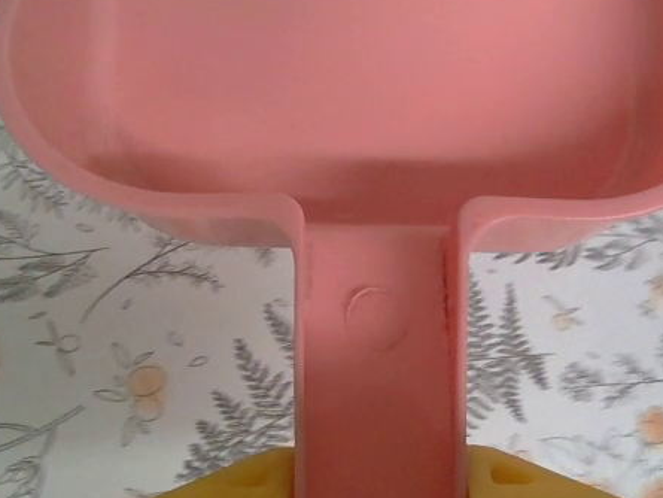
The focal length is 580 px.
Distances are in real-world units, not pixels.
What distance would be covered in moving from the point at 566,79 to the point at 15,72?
0.109m

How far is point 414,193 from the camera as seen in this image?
124mm

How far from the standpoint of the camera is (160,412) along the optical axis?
214 millimetres

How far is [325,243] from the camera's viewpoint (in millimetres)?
88

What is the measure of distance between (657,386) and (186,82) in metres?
0.251

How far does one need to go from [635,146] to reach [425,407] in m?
0.079

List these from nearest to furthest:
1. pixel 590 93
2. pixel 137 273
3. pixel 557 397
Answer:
1. pixel 590 93
2. pixel 137 273
3. pixel 557 397

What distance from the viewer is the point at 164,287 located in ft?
0.748

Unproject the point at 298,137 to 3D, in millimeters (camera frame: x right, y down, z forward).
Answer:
(-7, -24, 127)

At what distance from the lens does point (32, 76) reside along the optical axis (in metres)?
0.106

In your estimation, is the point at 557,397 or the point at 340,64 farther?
the point at 557,397

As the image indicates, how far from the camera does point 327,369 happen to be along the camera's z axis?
0.273ft

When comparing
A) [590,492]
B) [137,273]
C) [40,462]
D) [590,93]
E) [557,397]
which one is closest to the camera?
[590,492]

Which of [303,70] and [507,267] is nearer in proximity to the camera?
[303,70]

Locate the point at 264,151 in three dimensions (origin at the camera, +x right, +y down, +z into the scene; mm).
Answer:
(-14, -21, 127)

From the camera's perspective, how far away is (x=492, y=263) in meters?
0.263

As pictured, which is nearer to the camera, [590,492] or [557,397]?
[590,492]

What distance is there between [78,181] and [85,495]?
15.2cm

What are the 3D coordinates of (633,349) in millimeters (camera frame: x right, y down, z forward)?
(145, 48, 267)

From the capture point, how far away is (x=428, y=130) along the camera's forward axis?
12.6cm

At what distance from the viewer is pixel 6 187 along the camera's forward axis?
226 millimetres

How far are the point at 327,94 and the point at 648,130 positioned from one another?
70 mm

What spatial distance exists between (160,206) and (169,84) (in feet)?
0.161
